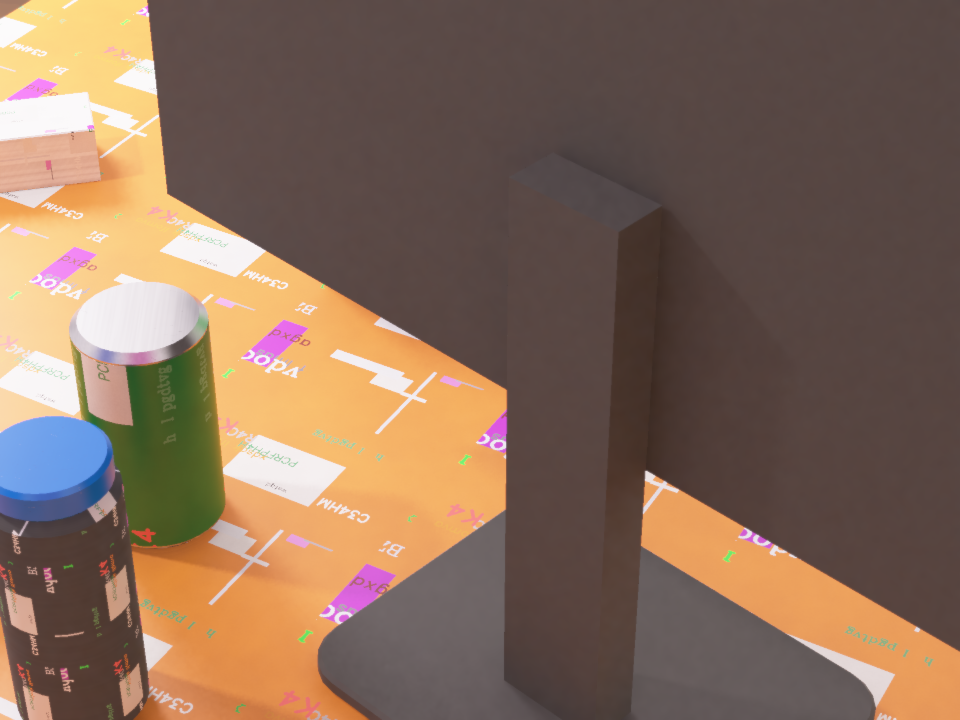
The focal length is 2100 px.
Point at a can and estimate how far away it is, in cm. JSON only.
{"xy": [153, 406], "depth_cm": 98.9}
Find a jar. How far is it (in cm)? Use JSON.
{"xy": [68, 575], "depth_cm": 87.7}
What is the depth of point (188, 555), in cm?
104.3
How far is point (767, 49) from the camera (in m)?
0.714
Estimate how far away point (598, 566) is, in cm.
86.9
